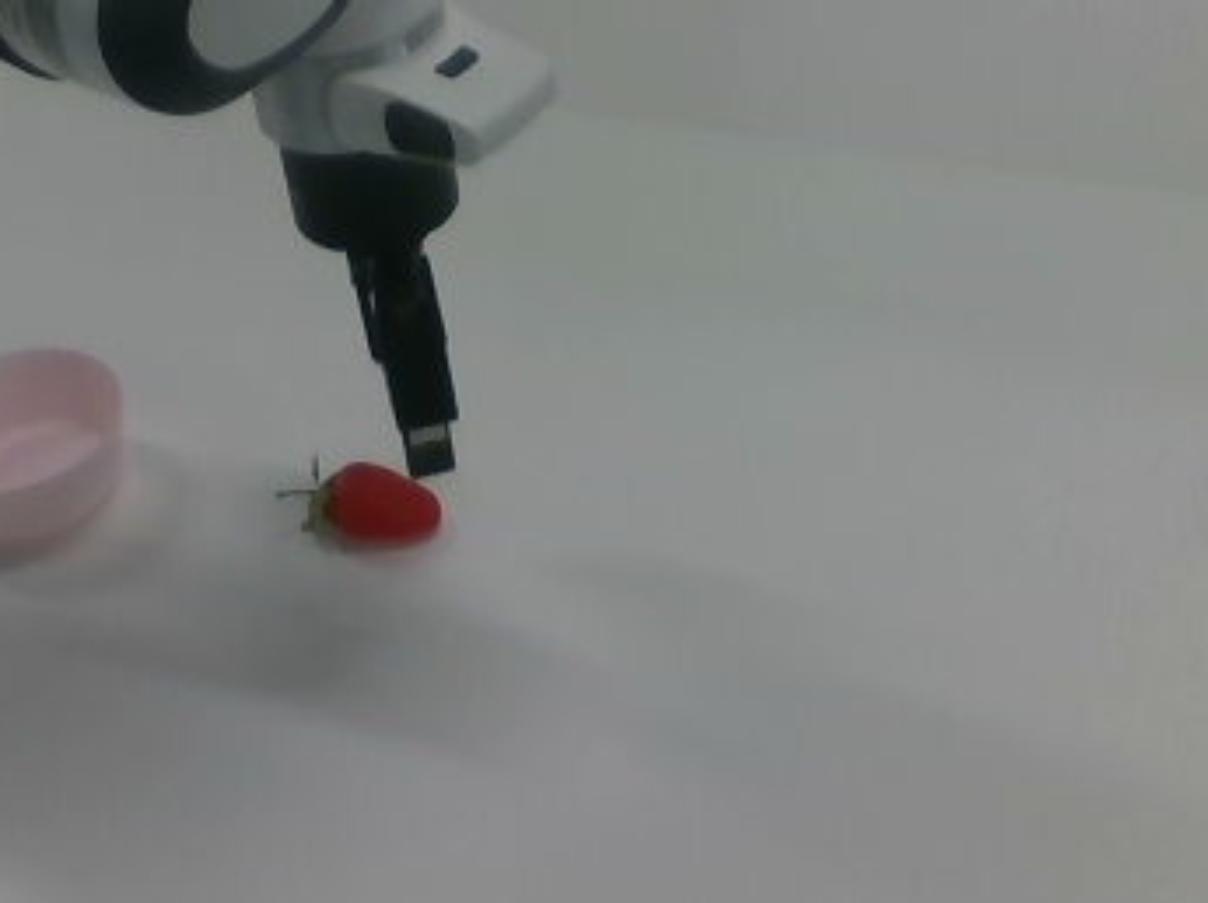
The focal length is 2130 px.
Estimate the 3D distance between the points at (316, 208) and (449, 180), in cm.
6.0
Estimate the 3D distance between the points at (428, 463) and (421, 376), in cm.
6.2
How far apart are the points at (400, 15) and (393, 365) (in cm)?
15.1
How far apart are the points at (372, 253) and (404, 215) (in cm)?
2.2
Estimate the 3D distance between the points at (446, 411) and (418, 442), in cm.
3.5
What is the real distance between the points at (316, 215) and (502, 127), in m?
0.10
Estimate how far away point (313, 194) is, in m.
0.91
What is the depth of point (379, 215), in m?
0.90
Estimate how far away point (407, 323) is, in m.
0.90
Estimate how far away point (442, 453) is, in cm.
94.6
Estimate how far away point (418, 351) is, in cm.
90.8
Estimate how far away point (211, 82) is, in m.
0.79
